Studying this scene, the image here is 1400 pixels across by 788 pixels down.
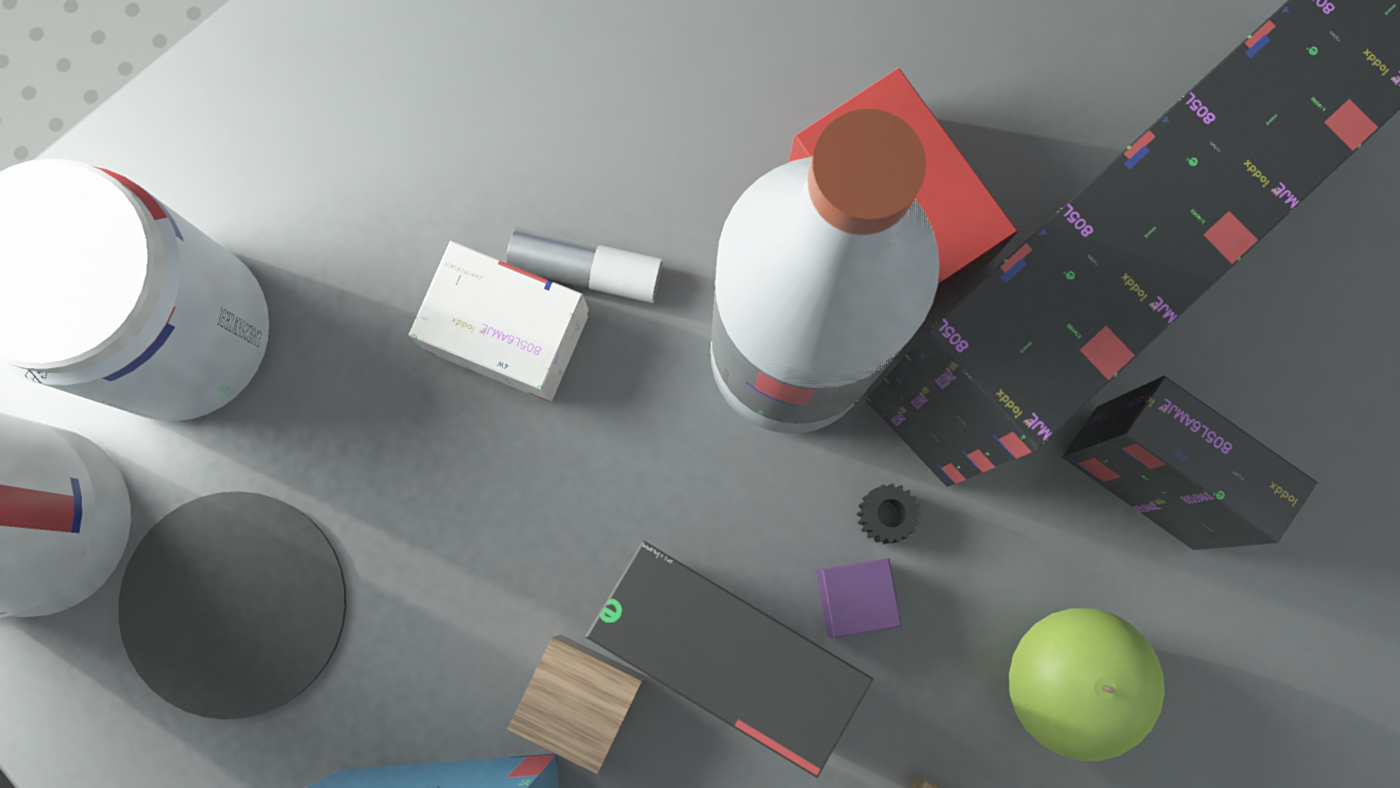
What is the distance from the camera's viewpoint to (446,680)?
2.140 ft

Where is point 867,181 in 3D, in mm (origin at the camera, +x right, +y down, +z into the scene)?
(44, -56, 375)

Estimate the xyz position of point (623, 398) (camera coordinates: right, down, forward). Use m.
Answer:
(-0.036, 0.002, 0.670)

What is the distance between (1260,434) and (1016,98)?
0.645ft

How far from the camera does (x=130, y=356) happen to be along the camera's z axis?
54.7 centimetres

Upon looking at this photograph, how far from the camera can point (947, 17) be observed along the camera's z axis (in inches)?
27.44

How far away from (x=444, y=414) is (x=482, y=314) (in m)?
0.063

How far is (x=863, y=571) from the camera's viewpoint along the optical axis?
629mm

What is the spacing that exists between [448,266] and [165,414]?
14.4cm

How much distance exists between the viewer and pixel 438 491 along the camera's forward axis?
0.664 metres

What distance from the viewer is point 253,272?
678 mm

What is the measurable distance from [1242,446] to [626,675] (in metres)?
0.270

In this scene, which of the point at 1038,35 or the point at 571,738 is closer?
the point at 571,738

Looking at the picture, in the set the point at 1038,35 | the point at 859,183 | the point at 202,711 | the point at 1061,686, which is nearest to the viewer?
the point at 859,183

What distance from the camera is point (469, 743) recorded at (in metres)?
0.648

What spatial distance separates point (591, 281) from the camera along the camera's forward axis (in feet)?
2.168

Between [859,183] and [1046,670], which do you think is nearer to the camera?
[859,183]
